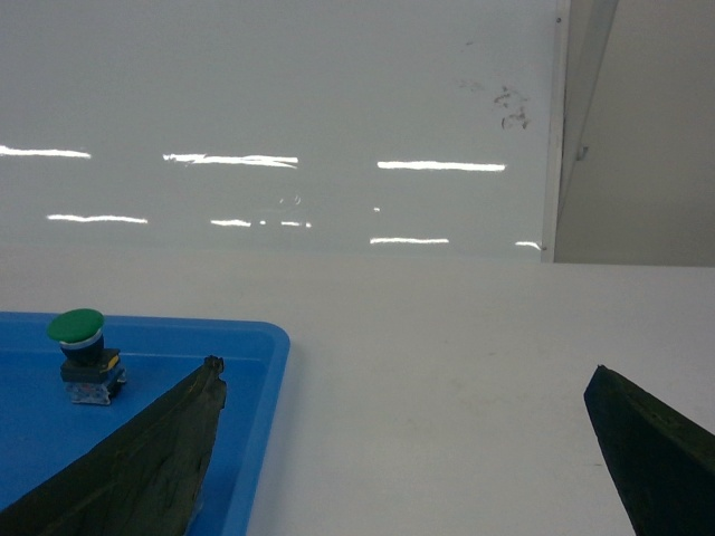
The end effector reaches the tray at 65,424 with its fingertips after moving 252mm left, 205mm down and 167mm forward.
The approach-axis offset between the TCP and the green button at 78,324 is 198mm.
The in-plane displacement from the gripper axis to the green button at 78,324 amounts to 235mm left and 130mm down.
